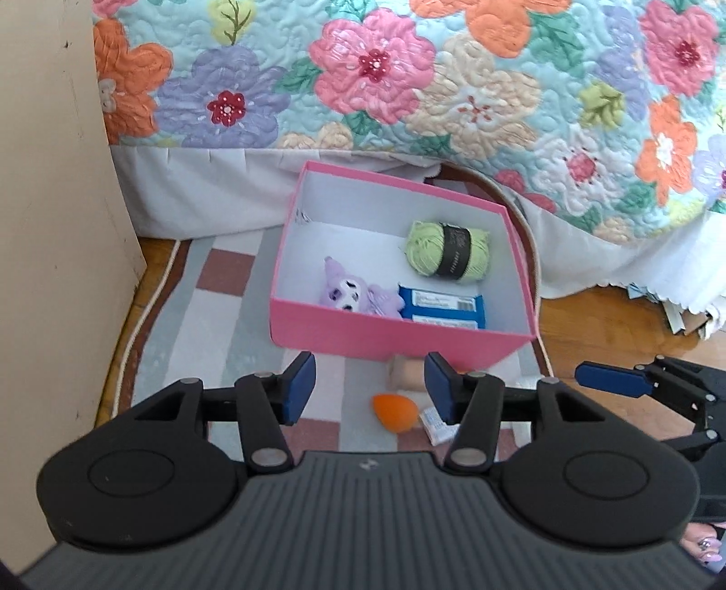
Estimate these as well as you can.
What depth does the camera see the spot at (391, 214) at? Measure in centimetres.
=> 46.9 centimetres
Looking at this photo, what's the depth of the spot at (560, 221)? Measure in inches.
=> 17.1 inches
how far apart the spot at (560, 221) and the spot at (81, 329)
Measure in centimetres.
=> 61.1 centimetres
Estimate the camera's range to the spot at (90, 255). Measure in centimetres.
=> 25.0 centimetres
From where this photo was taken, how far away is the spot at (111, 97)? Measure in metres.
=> 0.246 metres
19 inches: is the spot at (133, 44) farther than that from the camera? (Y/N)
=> N
